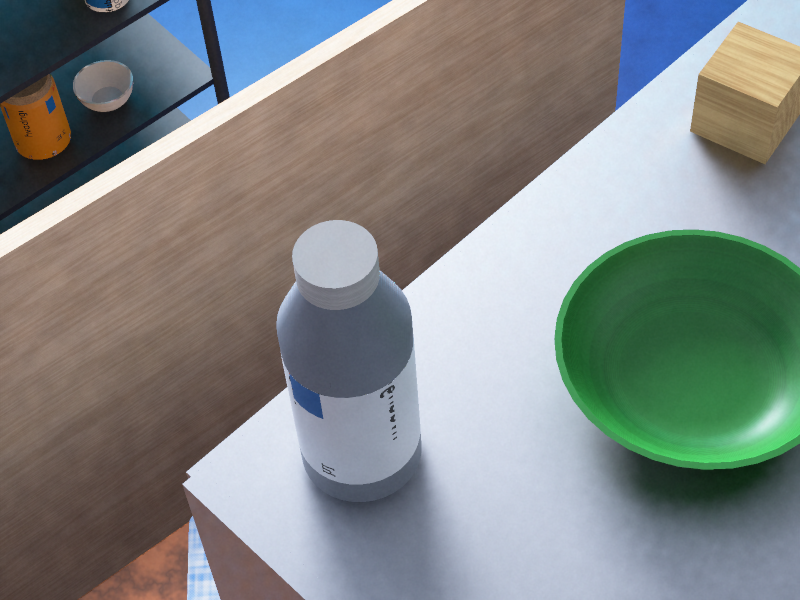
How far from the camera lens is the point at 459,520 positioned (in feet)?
2.113

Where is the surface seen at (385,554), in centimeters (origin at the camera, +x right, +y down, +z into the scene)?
(-0.6, 10.2, 63.7)

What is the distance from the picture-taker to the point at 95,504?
5.152 feet

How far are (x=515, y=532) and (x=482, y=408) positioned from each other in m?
0.060

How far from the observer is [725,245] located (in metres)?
0.688

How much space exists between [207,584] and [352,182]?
41.4 cm

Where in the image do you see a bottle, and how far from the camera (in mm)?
(350, 365), 572 mm

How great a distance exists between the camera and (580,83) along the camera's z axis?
5.425 feet

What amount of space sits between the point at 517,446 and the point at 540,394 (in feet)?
0.090

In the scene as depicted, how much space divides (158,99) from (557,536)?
65.36 inches

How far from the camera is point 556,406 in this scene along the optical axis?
2.208 feet

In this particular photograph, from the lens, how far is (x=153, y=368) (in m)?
1.484

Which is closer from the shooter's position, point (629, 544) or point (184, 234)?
point (629, 544)

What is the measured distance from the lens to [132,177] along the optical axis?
1.290m

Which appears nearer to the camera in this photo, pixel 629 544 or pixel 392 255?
pixel 629 544

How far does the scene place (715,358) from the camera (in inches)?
26.71

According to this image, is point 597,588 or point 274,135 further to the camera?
point 274,135

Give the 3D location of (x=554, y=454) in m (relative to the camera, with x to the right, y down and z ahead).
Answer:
(0.064, 0.064, 0.660)
